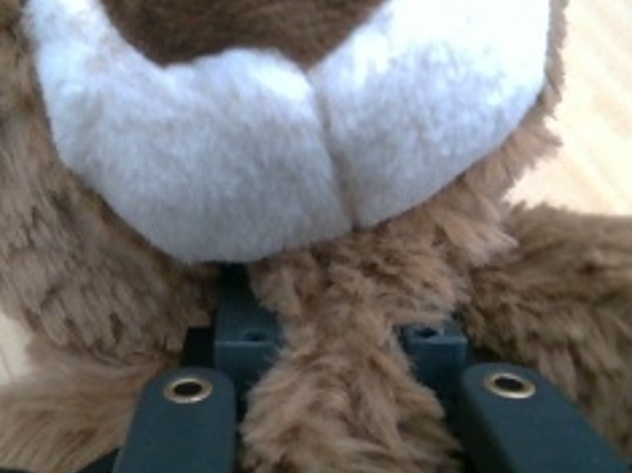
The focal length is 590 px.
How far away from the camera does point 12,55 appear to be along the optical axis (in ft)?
0.26

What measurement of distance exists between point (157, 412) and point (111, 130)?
0.124 feet

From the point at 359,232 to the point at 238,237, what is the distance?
0.02 m

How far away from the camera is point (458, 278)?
9.3 centimetres

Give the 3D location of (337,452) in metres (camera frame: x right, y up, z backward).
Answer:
(0.003, -0.027, -0.073)

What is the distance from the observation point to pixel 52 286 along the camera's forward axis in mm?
90

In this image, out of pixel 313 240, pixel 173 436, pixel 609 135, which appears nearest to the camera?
pixel 173 436

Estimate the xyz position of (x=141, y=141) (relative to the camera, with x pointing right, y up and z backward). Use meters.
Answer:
(-0.023, 0.013, -0.077)

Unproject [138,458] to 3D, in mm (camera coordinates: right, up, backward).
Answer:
(-19, -23, -59)

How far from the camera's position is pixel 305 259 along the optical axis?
8.8 centimetres

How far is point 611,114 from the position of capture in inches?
12.80

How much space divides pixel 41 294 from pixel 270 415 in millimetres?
43

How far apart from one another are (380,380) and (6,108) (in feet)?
0.21

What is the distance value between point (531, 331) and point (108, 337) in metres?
0.07

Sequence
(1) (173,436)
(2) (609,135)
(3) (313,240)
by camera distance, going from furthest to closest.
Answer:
1. (2) (609,135)
2. (3) (313,240)
3. (1) (173,436)

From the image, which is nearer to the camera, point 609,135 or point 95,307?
point 95,307

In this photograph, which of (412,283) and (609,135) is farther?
(609,135)

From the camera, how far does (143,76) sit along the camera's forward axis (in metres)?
0.07

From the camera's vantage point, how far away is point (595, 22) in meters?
0.37

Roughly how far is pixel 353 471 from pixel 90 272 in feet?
0.16

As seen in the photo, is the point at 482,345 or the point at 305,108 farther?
the point at 482,345

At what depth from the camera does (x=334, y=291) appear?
0.287 ft

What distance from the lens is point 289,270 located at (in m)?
0.09
